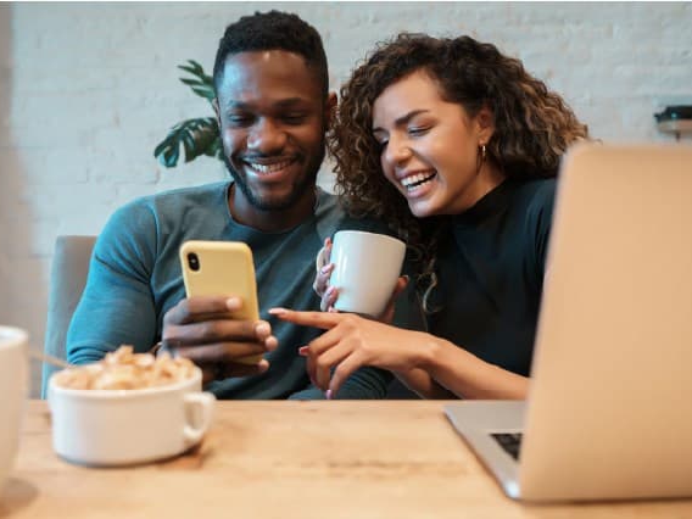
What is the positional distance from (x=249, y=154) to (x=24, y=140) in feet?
4.97

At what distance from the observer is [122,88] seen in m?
2.28

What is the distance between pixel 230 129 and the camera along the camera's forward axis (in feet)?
3.71

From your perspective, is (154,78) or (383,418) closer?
(383,418)

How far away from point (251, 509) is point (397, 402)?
0.98 ft

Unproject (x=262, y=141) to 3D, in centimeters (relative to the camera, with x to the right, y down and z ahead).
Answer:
(-14, -20, 110)

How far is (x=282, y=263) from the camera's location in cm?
114

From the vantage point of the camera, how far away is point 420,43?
46.2 inches

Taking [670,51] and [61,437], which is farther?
[670,51]

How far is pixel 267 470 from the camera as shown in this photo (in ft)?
1.52

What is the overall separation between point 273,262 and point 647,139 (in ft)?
6.06

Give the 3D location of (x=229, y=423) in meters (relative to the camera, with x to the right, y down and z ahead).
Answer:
(-0.11, 0.15, 0.58)

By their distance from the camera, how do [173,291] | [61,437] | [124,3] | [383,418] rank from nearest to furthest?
[61,437] → [383,418] → [173,291] → [124,3]

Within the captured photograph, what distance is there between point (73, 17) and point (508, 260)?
6.22 ft

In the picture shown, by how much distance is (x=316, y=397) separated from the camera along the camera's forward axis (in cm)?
100

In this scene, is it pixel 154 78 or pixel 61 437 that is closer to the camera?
pixel 61 437

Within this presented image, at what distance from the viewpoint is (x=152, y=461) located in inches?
18.7

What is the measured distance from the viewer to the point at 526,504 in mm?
410

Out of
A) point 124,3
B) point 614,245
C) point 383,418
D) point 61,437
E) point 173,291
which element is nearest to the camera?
point 614,245

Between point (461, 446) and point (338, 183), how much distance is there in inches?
32.9

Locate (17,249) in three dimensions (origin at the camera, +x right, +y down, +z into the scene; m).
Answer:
(-1.18, -0.04, 2.30)

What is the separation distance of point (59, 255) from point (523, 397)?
921mm

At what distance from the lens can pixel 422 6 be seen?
236 cm
